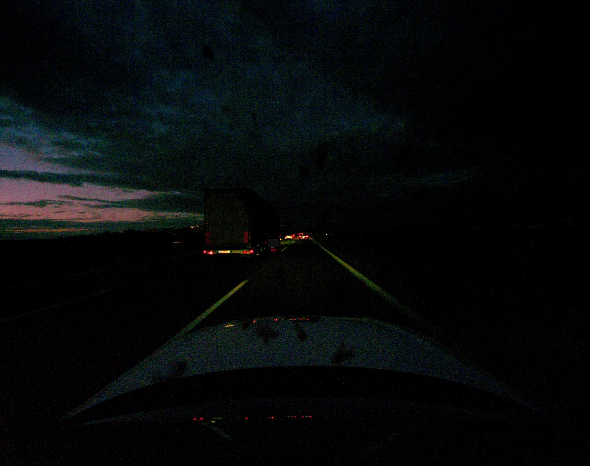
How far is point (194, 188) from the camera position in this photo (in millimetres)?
10425

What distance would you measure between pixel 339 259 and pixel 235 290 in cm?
784

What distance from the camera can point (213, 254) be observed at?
10611 millimetres

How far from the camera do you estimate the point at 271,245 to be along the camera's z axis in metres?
21.2

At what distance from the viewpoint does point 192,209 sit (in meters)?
10.5

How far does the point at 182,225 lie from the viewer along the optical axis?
10.4 metres

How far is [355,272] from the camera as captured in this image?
330 inches

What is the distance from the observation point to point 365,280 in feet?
22.5

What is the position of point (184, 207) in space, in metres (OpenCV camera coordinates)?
(-5.41, -1.13, 10.40)

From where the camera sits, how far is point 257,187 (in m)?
10.5

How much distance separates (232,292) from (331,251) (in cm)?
1291

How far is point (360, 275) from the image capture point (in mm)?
7609

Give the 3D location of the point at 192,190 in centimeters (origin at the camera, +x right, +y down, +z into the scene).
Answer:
(-510, -196, 1052)

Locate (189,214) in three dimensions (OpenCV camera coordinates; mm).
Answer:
(-5151, -804, 10423)

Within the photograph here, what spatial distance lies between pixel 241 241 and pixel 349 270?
16.9 feet
